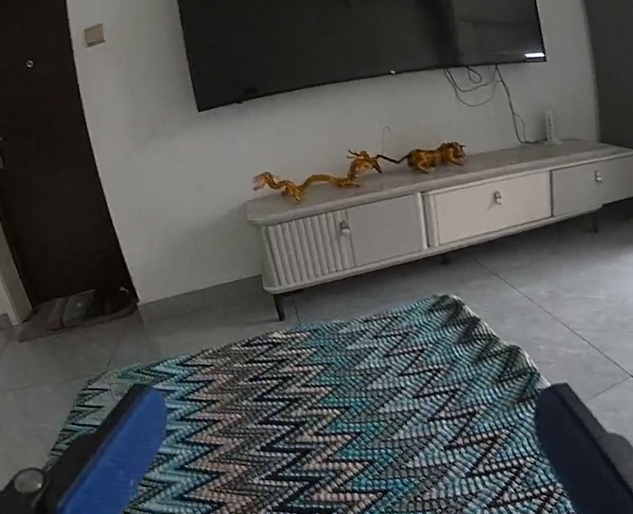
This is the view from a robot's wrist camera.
**how far away is the spot at <451, 376> from the camera in this shot
a) 0.96 metres
b) 0.45 metres
c) 2.01 metres**
b

**Is it the case that the spot at <279, 5> lies farther from the camera than the spot at <480, 413>?
a) Yes
b) No**
a

**What's the camera's distance to the spot at <376, 239>?
a) 0.45 metres
b) 0.86 metres
c) 1.63 metres
d) 0.24 metres**
c

